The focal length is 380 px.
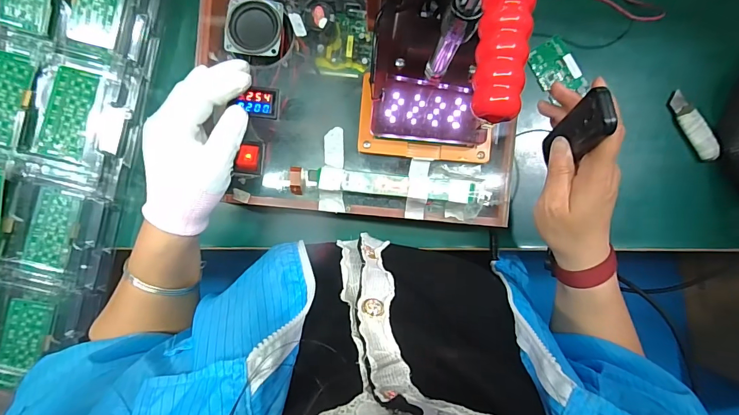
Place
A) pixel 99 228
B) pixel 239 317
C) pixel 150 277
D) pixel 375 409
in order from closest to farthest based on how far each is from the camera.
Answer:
pixel 375 409 → pixel 239 317 → pixel 150 277 → pixel 99 228

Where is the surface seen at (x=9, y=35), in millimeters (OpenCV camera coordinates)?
(-370, -177, 405)

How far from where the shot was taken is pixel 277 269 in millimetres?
298

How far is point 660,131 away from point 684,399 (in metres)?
0.32

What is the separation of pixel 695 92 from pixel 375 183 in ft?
1.32

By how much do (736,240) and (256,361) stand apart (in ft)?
1.83

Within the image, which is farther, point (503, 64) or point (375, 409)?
point (375, 409)

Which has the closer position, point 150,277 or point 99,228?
point 150,277

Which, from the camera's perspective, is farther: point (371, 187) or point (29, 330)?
point (29, 330)

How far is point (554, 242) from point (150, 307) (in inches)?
14.48

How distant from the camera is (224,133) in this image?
314 mm

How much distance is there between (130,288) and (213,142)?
158mm

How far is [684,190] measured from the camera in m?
0.45

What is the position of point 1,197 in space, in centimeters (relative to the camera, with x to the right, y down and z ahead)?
(-38.2, -1.0, 40.5)

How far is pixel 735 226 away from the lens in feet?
1.46

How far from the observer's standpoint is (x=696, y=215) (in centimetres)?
45.4

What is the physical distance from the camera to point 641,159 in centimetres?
45.1

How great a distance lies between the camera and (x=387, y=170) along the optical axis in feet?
1.21

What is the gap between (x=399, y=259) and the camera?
13.02 inches

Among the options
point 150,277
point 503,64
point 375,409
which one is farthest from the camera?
point 150,277

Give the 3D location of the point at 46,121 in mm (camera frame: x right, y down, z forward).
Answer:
(-329, -87, 399)

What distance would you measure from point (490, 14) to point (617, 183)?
21.6 centimetres

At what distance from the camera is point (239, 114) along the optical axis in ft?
1.04
